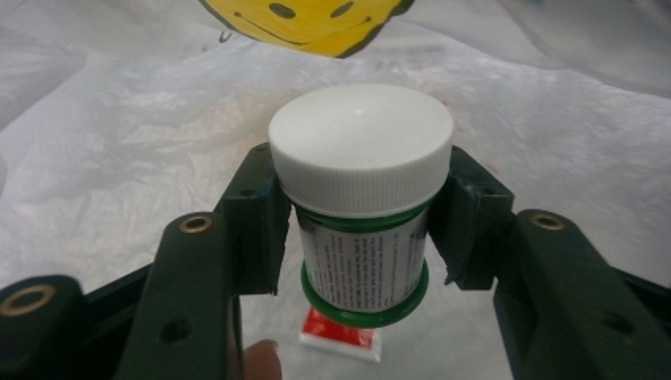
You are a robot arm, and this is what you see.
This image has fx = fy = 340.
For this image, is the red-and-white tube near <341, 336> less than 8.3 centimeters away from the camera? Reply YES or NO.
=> NO
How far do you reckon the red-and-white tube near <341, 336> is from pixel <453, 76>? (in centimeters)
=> Best guess: 19.4 centimeters.
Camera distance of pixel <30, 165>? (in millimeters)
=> Looks like 194 millimeters.
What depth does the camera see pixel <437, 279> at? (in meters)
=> Maybe 0.159 meters.
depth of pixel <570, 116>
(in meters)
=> Roughly 0.223 meters from the viewpoint.
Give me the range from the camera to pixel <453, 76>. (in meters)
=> About 0.246 meters.
